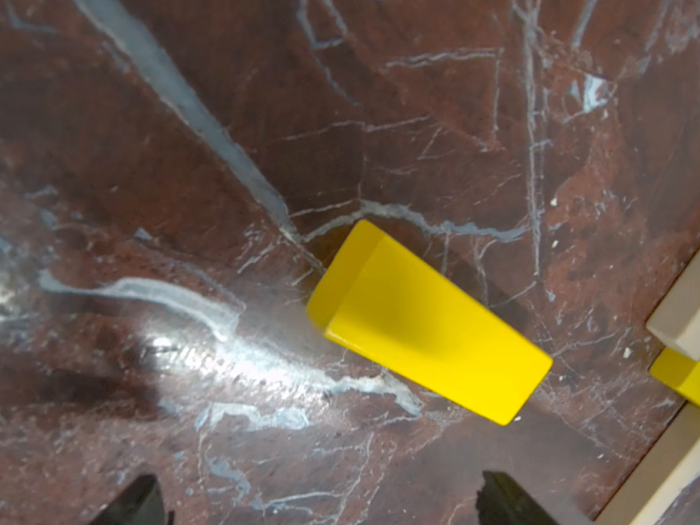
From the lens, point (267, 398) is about 120 mm away.
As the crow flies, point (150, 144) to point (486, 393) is 123 mm.
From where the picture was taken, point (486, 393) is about 136 mm away.
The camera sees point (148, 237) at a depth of 90 mm.
